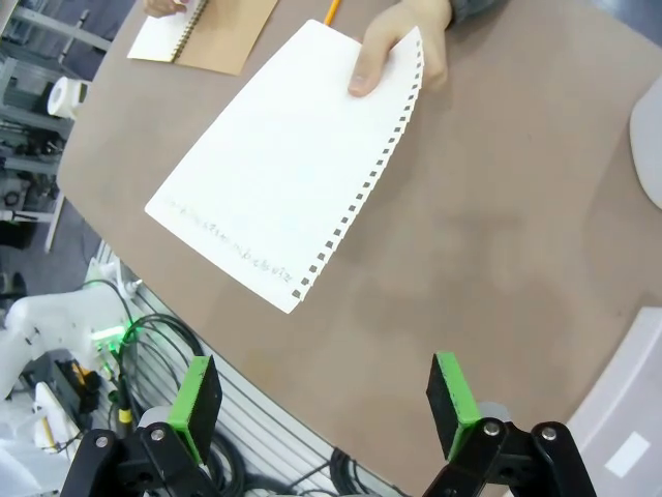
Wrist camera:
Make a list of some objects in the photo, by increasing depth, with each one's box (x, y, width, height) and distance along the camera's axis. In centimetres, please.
- spiral notebook: [145, 21, 278, 292], 23.5 cm
- spiral notebook: [127, 0, 150, 75], 45.9 cm
- white round object: [48, 77, 41, 43], 137.8 cm

